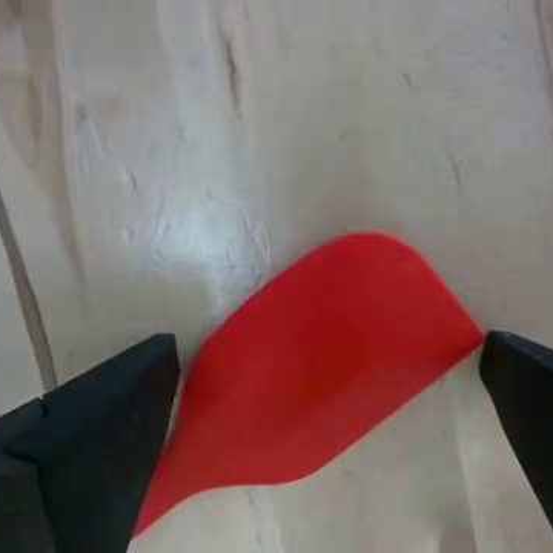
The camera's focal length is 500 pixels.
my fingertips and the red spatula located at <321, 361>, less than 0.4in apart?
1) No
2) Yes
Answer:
1
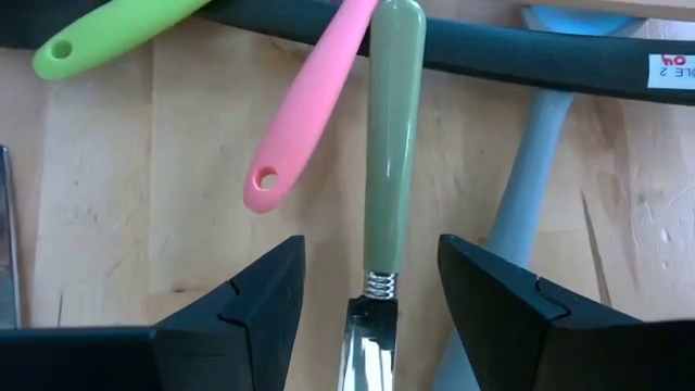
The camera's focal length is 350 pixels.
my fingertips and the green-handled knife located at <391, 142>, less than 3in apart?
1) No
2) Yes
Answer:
2
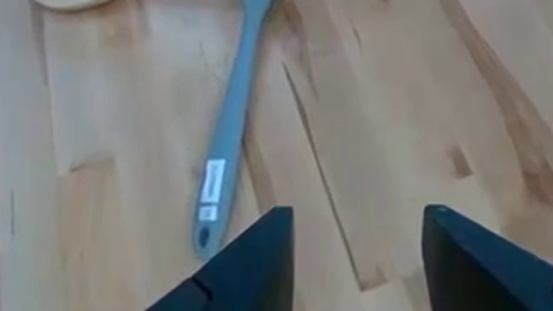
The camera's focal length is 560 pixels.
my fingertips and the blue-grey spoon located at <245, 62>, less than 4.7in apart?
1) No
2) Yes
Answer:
1
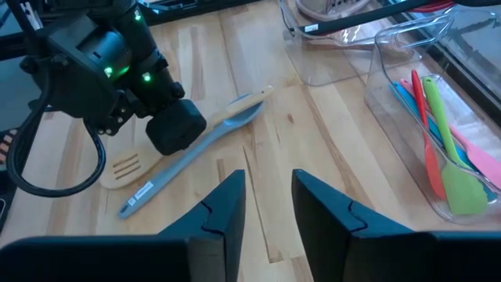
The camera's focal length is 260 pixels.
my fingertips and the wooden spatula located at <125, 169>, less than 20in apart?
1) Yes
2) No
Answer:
1
